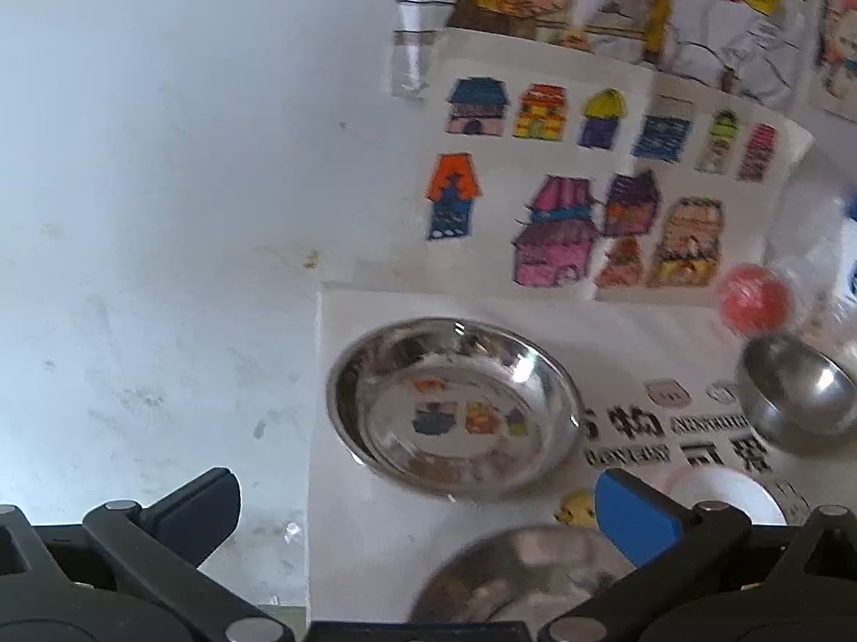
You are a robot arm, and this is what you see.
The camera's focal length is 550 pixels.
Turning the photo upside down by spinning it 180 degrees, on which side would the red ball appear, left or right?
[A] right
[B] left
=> B
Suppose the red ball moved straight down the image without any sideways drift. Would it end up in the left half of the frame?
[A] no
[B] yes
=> A
